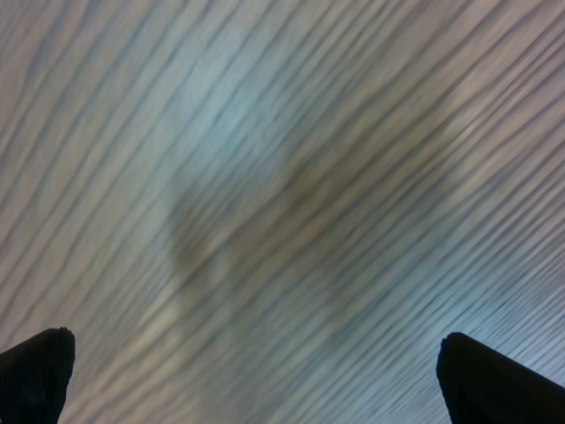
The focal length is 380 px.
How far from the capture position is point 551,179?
0.168 meters

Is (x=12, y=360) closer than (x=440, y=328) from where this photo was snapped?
Yes

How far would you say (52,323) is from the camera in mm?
186

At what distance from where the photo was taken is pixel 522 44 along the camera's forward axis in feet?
0.524

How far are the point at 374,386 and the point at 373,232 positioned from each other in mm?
76

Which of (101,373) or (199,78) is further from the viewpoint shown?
(101,373)

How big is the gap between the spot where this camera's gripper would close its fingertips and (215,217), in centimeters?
9.0

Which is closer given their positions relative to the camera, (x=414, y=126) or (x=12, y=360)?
(x=12, y=360)

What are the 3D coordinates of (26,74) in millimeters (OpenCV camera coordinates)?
(-118, -63, 167)

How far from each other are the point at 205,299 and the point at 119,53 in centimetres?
11.9

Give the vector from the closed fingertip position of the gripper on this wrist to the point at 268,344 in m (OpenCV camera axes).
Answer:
(0.000, 0.029, 0.089)

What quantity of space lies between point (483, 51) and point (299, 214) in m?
0.101

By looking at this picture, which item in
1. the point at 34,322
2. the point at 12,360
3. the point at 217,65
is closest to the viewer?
the point at 12,360

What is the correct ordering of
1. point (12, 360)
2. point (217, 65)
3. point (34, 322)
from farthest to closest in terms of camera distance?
1. point (34, 322)
2. point (217, 65)
3. point (12, 360)

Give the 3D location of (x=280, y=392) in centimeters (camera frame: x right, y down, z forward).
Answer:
(-0.1, 8.9, 18.8)

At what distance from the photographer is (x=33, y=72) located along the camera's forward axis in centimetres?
16.6

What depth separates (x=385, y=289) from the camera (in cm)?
17.8

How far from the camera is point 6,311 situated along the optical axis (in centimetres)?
18.5

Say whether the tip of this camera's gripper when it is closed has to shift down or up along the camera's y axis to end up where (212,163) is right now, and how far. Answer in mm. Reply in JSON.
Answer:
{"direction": "up", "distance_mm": 57}

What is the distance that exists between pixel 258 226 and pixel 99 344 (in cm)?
10.2

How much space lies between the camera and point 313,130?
0.167m

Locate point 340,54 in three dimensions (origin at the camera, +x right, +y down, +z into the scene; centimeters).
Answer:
(2.4, -6.6, 16.2)

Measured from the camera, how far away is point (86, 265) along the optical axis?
18.0 centimetres

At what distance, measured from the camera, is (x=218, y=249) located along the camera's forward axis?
0.581 feet

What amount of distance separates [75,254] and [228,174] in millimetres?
86

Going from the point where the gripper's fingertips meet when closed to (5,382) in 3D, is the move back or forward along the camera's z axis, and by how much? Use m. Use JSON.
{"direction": "back", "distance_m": 0.027}
